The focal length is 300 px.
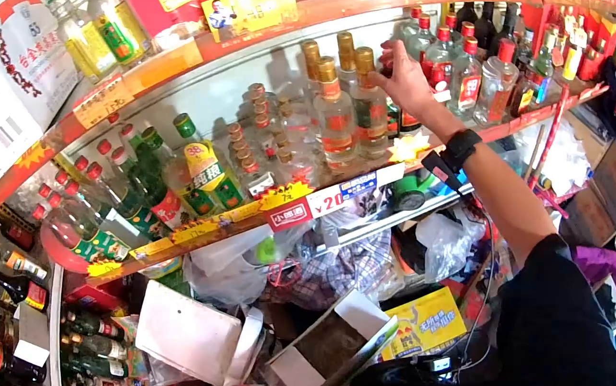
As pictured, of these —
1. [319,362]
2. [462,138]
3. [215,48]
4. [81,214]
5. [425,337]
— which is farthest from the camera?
[425,337]

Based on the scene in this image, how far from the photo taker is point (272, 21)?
0.318 metres

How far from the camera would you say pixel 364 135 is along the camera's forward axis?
1.951 feet

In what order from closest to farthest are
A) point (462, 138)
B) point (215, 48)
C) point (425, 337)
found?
point (215, 48), point (462, 138), point (425, 337)

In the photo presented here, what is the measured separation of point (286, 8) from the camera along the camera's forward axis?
31.0 centimetres

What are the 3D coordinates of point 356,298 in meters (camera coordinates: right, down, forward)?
(0.158, 0.338, 0.902)

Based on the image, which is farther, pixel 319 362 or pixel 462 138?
pixel 319 362

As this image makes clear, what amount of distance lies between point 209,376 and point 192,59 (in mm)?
860

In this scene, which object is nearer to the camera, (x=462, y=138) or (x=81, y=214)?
(x=462, y=138)

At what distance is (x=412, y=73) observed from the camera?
412 millimetres

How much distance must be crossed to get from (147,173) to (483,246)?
1.241 meters

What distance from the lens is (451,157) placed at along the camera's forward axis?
38.1 cm

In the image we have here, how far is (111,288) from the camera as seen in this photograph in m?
0.995

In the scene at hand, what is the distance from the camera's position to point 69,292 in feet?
2.752

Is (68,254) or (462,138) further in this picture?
(68,254)

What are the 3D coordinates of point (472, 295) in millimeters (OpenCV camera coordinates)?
(841, 501, 1260)

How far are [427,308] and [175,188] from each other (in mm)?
1275

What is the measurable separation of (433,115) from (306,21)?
0.216 metres

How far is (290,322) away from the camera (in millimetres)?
1020

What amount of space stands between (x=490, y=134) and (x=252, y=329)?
852mm

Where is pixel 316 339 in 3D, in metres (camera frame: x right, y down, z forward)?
(0.030, 0.434, 0.803)

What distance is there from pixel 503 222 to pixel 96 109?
1.869ft

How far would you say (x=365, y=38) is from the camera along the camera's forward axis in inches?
28.50
